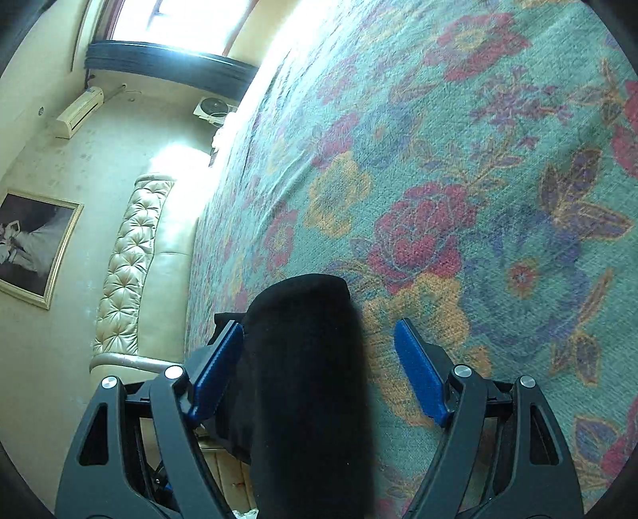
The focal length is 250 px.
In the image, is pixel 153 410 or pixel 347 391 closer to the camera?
pixel 153 410

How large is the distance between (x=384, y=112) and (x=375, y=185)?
0.063m

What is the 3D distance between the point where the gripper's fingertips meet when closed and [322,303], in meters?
0.020

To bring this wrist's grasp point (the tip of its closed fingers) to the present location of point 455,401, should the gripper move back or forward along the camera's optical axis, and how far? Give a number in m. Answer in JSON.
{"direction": "back", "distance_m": 0.069}

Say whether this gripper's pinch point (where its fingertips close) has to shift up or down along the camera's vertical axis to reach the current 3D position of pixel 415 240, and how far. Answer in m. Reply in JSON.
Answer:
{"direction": "up", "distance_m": 0.047}

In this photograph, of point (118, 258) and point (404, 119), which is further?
point (118, 258)

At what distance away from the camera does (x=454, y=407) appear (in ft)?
0.189

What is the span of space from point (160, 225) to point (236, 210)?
1.152 metres

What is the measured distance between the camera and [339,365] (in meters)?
0.131

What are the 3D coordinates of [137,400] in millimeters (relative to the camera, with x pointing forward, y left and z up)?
(52, 58, -45)

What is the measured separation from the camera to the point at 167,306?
1.112 metres

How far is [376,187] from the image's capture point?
0.158 m

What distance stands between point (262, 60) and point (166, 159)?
174.2cm

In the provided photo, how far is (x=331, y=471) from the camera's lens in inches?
3.84

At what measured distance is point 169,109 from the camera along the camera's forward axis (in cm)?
213.3

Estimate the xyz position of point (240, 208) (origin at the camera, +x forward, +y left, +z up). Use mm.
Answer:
(478, 163, 104)

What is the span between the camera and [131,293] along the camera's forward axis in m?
1.073

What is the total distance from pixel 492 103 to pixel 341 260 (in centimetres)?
14.4

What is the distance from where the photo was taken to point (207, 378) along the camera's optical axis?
72 mm

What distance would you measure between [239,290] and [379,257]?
11.12 inches

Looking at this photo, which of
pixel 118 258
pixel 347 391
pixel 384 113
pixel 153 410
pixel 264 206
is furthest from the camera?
pixel 118 258

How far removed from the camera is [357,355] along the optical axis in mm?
139

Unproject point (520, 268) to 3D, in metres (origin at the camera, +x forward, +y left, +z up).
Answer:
(0.075, -0.080, -0.003)

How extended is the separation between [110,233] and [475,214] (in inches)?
80.53

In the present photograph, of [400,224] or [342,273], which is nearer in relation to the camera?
[400,224]

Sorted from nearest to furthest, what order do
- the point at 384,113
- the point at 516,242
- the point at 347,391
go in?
the point at 516,242
the point at 347,391
the point at 384,113

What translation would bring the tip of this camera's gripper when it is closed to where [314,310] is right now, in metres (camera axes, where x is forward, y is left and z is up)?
(0.015, 0.005, 0.007)
